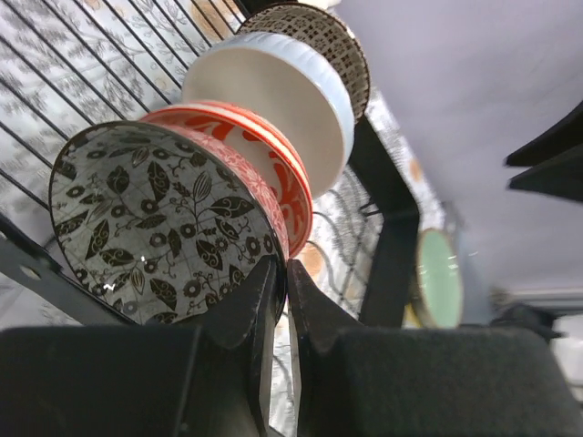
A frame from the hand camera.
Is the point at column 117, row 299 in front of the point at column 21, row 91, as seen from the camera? yes
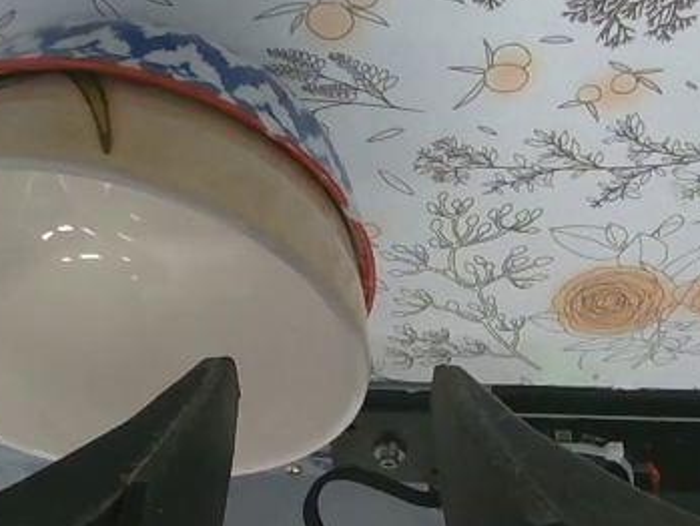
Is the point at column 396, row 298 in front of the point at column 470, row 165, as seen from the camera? no
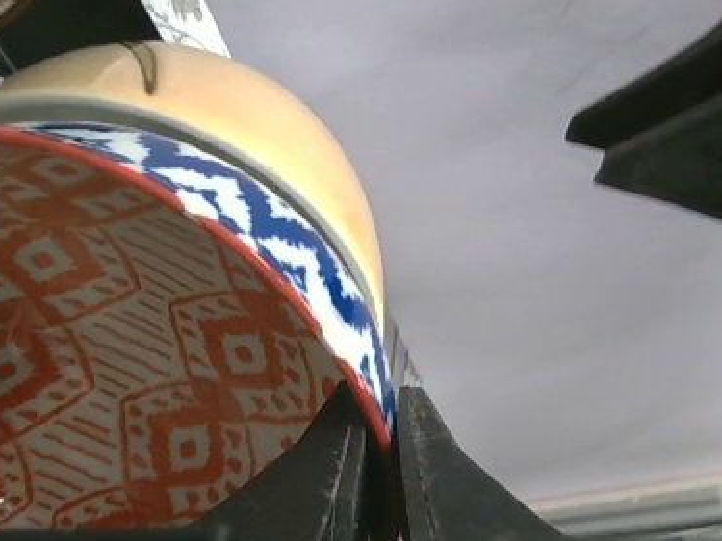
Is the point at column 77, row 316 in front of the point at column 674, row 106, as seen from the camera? yes
